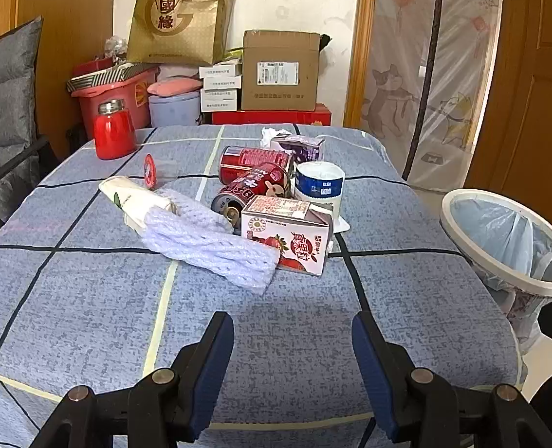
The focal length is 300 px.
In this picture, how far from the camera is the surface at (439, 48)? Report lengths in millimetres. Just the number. 1116
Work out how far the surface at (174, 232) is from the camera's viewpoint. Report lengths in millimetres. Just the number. 227
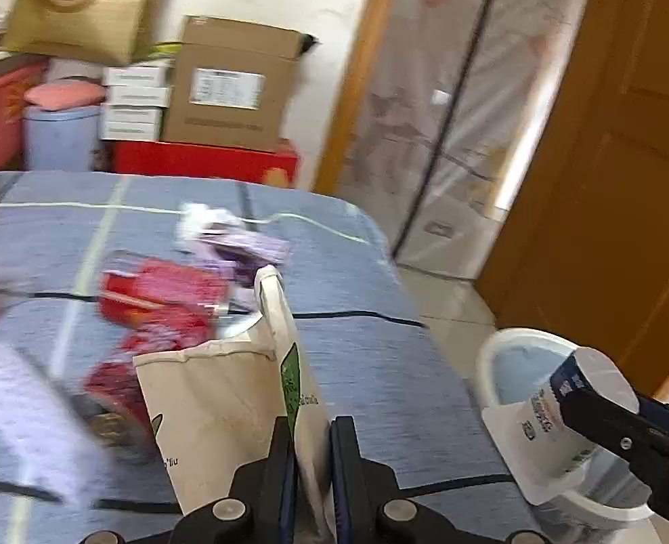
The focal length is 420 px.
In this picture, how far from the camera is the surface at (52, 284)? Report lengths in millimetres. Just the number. 277
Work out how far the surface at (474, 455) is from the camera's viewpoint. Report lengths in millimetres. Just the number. 250
